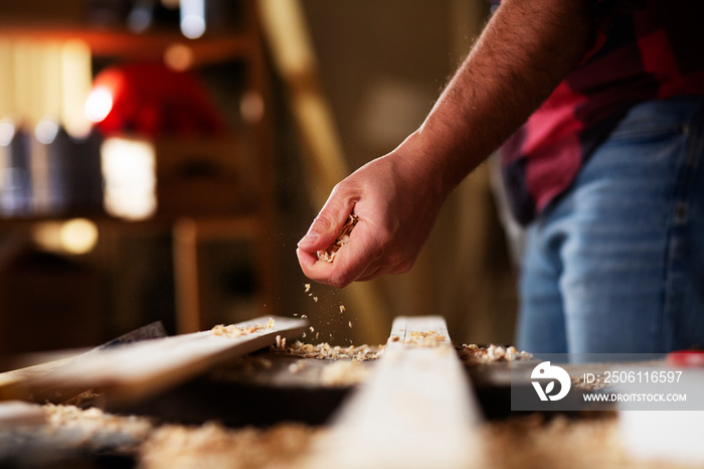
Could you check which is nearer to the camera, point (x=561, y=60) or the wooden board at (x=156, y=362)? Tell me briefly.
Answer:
the wooden board at (x=156, y=362)
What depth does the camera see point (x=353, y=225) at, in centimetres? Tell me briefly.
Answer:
Depth: 82.4 cm.
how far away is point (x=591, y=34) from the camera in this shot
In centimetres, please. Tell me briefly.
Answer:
About 93.9 cm from the camera.
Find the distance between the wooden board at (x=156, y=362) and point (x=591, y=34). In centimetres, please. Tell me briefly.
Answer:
The distance is about 56.5 cm.
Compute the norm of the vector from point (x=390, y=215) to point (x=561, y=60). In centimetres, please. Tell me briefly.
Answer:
Roughly 26.2 cm.
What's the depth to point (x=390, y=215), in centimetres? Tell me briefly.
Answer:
Looks like 82.6 cm.
